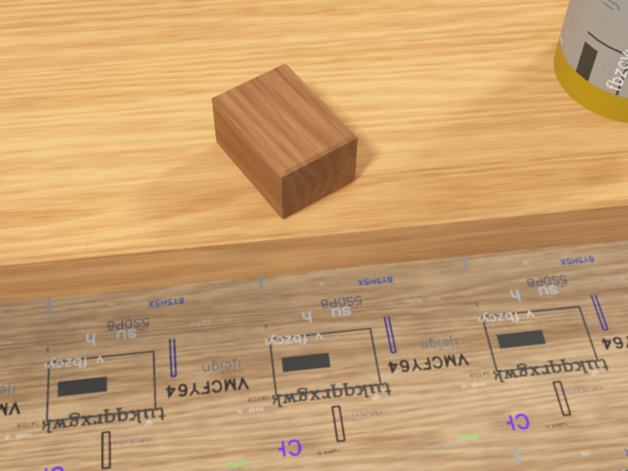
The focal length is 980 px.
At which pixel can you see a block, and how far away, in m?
(285, 140), 0.392 m

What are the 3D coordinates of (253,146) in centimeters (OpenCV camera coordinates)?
(-2.4, -3.6, 39.3)

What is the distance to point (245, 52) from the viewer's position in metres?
0.47

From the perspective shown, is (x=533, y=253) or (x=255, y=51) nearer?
(x=255, y=51)

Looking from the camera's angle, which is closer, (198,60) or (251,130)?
(251,130)

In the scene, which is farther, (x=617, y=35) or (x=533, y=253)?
(x=533, y=253)

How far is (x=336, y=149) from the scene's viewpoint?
39.2 cm

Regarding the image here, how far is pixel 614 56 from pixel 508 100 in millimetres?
52

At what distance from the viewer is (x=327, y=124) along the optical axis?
1.304 feet

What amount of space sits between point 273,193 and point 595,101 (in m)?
0.15

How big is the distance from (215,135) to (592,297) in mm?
1114

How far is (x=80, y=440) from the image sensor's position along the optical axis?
4.240ft

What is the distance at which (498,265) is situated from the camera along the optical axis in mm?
1468

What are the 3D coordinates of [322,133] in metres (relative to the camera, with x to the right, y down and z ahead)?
(0.003, -0.041, 0.395)

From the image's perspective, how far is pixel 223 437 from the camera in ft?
4.25

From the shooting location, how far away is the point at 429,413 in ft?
4.33

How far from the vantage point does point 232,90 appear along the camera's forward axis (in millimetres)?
408

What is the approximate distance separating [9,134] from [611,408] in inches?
42.65
